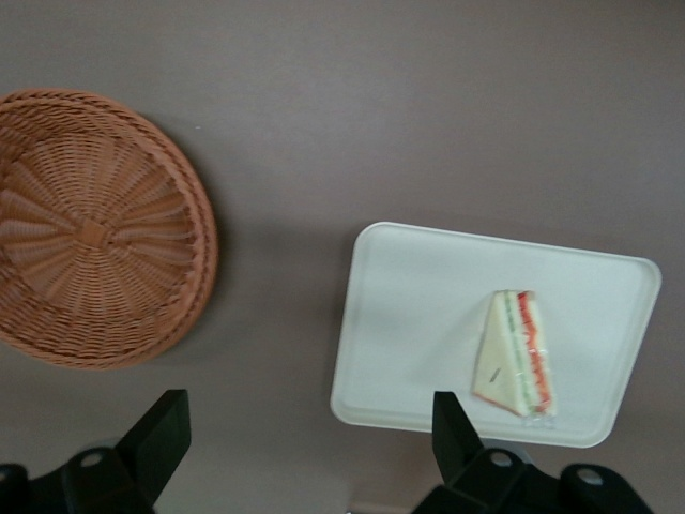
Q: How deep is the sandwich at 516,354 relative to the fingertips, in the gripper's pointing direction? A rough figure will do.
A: Roughly 28 cm
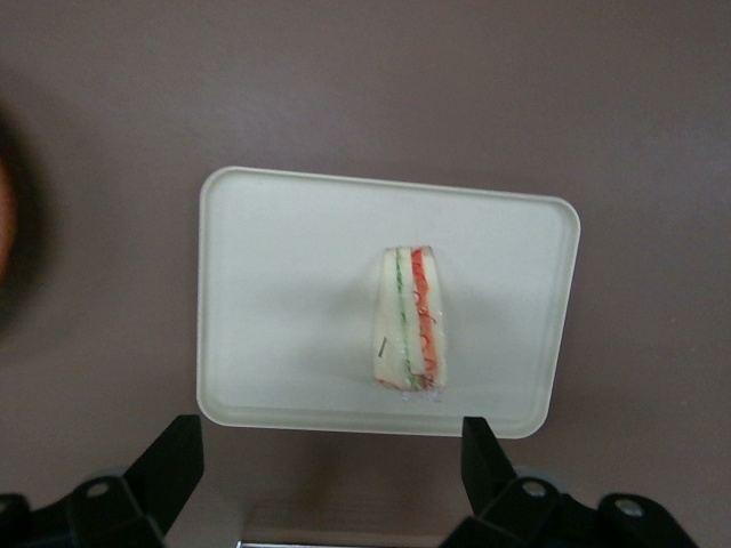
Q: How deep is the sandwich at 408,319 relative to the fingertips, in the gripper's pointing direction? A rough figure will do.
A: Roughly 24 cm
